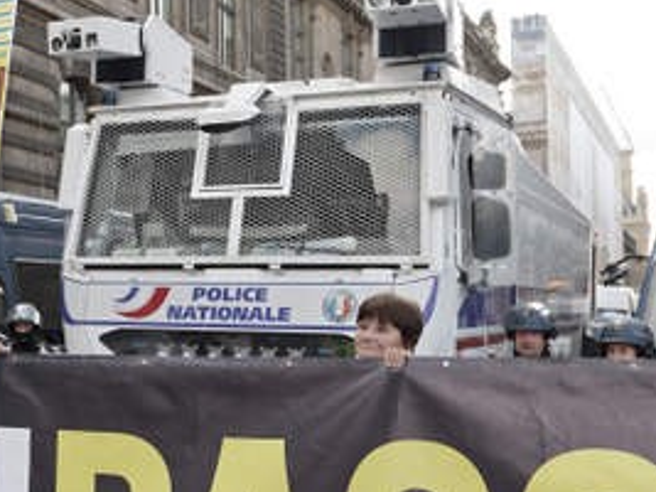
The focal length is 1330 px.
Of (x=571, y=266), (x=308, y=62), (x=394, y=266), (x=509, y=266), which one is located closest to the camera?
(x=394, y=266)

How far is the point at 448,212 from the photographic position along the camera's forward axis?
7.62 m

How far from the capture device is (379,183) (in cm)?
778

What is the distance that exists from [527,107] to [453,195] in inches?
1338

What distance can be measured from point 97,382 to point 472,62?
7052 centimetres

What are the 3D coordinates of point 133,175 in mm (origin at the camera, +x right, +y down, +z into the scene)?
(-1227, -445, 8403)

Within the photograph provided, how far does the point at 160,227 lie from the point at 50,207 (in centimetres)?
652

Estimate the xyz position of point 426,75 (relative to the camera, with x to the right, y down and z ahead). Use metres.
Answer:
(0.56, -1.00, 8.01)

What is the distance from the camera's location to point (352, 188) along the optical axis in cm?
782

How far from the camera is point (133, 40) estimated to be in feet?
28.3

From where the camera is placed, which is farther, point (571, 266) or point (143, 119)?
point (571, 266)

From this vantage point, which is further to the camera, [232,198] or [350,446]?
[232,198]

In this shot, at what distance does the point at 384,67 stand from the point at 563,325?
496 centimetres

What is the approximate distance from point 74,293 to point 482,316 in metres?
2.50

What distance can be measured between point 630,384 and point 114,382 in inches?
60.5

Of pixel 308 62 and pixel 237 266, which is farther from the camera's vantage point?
pixel 308 62

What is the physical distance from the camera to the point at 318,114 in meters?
8.06

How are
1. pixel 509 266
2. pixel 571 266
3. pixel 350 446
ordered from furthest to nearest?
pixel 571 266 > pixel 509 266 > pixel 350 446

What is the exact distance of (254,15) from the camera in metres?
40.5

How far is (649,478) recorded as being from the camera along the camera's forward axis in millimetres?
3434

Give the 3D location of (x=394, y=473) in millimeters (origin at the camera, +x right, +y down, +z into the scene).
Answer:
(181, 625, 3696)

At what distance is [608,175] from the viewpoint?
121ft

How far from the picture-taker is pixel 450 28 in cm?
817
